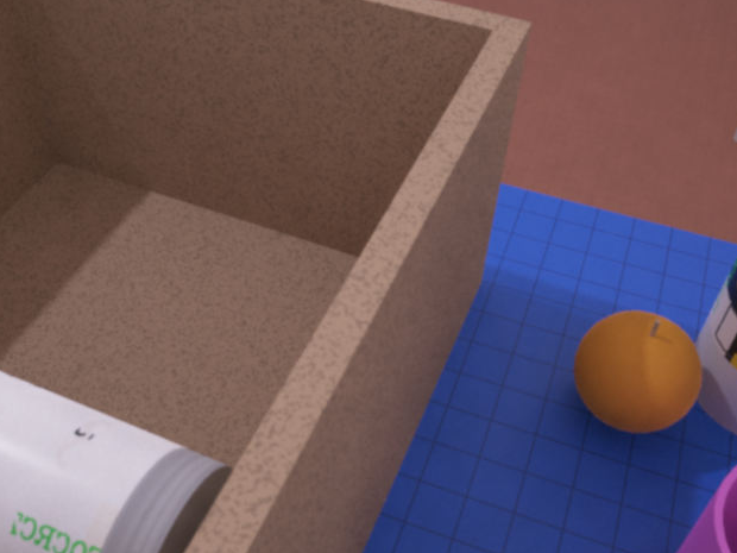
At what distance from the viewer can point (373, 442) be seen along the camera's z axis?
1.105 feet

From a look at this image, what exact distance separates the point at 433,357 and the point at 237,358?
0.364ft

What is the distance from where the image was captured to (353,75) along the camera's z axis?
1.415ft

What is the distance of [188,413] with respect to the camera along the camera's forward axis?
1.443 feet

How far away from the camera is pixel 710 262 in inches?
20.99

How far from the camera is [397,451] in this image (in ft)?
1.32

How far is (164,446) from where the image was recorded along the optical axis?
0.853 ft

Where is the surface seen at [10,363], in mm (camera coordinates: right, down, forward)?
(-189, 46, 457)

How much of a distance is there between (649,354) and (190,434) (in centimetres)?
22.5

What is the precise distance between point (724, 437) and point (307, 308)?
229 mm

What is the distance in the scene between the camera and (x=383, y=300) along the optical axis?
10.81 inches

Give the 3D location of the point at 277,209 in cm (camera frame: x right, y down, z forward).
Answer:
(-5.4, -4.0, 52.0)

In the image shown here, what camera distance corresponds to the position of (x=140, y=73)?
486 millimetres

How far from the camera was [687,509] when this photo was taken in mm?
417

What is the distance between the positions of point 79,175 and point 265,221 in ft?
0.43

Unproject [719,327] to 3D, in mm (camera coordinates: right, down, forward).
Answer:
(173, 25, 432)
